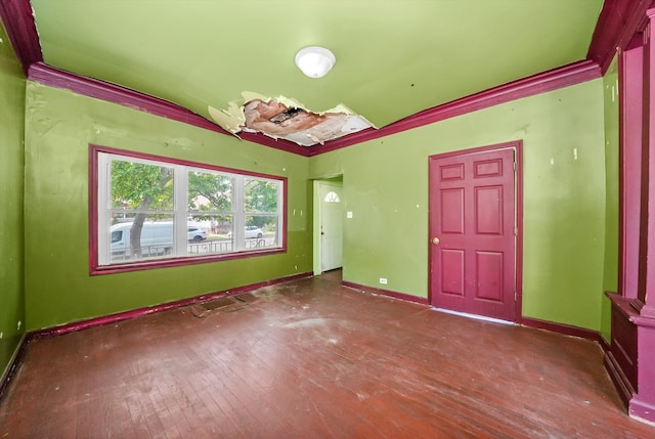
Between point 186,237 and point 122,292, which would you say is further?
point 186,237

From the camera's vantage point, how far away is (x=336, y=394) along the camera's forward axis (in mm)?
1736

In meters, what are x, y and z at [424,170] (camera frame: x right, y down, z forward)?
(1.39, -0.70, 3.60)

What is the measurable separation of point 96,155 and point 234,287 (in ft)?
8.14

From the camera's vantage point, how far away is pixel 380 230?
162 inches

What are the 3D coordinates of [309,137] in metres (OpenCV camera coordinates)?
(-0.32, -1.46, 4.50)

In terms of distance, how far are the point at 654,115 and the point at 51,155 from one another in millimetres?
4950

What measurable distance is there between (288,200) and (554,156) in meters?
3.90

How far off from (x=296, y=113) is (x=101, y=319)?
11.3 feet

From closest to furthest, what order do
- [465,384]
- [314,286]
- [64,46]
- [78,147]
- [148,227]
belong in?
[465,384] → [64,46] → [78,147] → [148,227] → [314,286]

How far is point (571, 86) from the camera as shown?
8.35 feet

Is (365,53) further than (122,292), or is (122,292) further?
(122,292)

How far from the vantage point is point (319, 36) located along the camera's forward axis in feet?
6.61

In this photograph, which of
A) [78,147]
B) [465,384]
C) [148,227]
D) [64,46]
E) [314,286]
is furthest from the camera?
[314,286]

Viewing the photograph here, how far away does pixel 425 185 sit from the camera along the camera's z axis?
359 centimetres

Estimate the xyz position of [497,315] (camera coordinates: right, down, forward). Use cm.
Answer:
(202, 114, 298)

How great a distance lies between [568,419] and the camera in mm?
1510

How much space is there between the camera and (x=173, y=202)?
11.5 feet

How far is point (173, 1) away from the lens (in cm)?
170

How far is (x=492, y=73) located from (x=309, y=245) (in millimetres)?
4015

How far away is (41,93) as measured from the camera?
2.57m

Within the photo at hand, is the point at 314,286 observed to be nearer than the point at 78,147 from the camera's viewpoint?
No

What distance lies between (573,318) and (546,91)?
239cm
